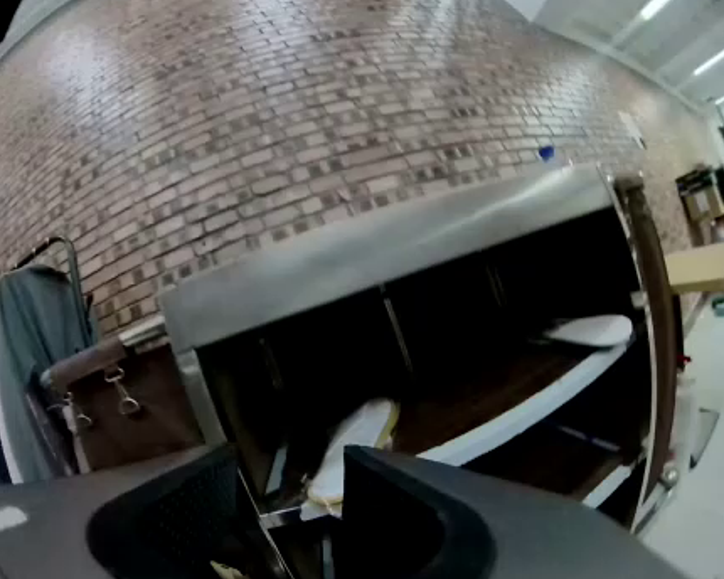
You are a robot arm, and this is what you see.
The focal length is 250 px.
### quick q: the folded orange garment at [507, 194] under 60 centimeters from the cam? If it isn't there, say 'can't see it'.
can't see it

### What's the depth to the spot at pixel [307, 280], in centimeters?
26.6

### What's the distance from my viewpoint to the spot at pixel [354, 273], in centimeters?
27.8

